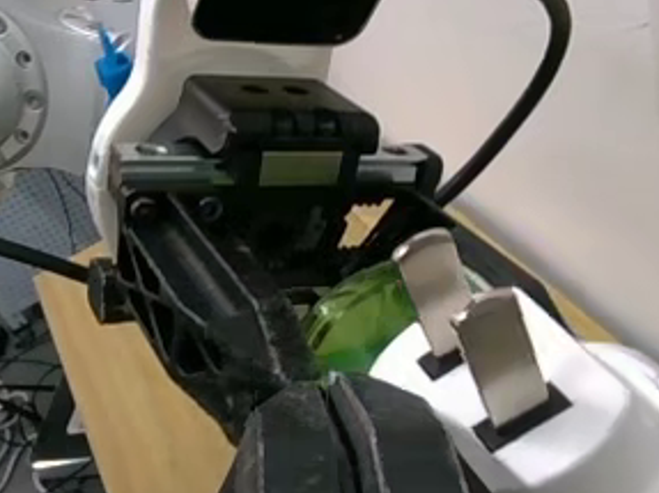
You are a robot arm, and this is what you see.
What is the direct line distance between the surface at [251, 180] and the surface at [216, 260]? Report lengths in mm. 26 mm
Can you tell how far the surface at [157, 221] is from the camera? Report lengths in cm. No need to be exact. 18 cm
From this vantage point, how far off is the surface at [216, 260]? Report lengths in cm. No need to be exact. 16 cm
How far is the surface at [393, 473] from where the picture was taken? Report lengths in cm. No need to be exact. 7 cm
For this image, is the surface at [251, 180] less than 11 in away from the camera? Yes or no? Yes
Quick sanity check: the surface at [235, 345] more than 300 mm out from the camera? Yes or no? No
